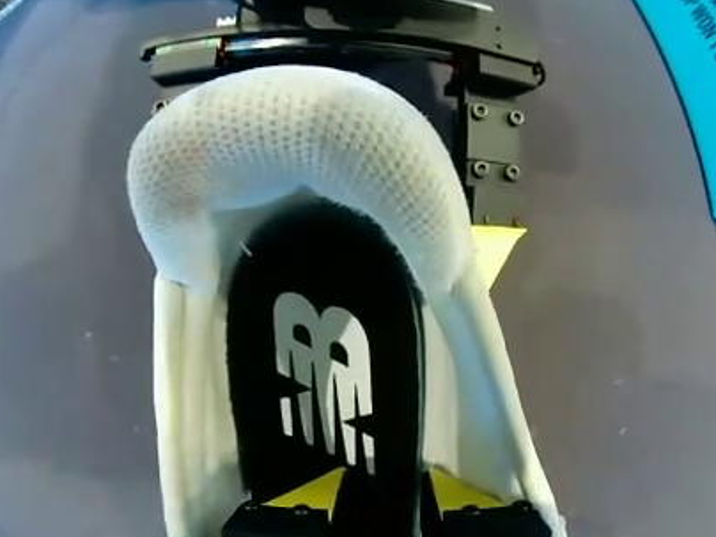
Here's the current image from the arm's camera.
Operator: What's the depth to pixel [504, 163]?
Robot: 0.116 m.
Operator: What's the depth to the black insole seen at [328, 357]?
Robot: 0.108 m.
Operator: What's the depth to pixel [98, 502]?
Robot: 0.138 m.
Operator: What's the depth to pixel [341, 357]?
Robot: 0.107 m.
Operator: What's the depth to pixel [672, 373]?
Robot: 0.146 m.
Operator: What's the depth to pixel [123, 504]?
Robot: 0.139 m.
